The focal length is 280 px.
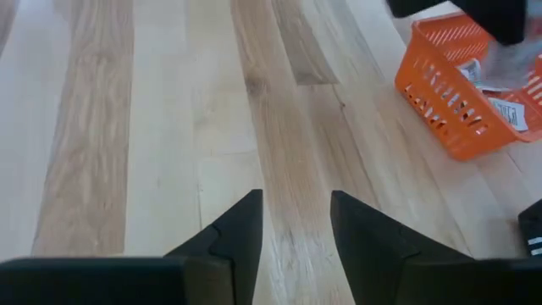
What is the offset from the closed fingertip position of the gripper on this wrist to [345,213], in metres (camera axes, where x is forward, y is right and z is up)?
(-0.021, 0.013, -0.001)

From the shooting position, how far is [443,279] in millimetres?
47

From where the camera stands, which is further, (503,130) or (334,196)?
(503,130)

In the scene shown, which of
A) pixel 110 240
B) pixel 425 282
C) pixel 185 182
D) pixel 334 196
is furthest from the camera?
pixel 185 182

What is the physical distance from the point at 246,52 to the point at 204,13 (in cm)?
6.3

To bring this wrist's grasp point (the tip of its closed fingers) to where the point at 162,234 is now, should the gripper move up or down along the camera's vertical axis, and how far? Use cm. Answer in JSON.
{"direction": "down", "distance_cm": 2.9}

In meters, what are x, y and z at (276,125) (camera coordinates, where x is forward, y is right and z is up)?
(0.211, 0.003, 0.021)

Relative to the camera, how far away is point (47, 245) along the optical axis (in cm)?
14.9

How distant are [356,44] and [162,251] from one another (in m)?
0.248

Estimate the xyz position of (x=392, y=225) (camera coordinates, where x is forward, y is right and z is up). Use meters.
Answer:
(0.075, 0.033, -0.020)

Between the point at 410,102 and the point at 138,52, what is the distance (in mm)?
235

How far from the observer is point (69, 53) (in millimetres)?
214

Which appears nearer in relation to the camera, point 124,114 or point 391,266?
point 391,266

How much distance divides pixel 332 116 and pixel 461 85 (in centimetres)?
9.0

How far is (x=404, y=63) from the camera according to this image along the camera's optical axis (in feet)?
0.748

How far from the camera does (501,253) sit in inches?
7.42

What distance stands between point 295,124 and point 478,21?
0.136m

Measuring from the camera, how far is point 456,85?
0.190 metres

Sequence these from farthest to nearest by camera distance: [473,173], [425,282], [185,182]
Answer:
1. [473,173]
2. [185,182]
3. [425,282]

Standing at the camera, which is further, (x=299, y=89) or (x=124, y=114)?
(x=299, y=89)

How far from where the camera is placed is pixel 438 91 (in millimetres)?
207

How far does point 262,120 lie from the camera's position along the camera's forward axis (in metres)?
0.211

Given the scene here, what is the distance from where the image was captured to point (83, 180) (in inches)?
6.65

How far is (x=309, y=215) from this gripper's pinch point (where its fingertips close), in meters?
0.076

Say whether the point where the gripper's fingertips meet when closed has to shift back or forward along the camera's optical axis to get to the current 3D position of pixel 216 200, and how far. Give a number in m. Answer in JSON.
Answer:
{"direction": "forward", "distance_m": 0.067}

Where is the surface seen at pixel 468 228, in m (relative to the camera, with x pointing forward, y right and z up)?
(0.194, 0.139, -0.053)

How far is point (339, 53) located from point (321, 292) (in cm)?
20.7
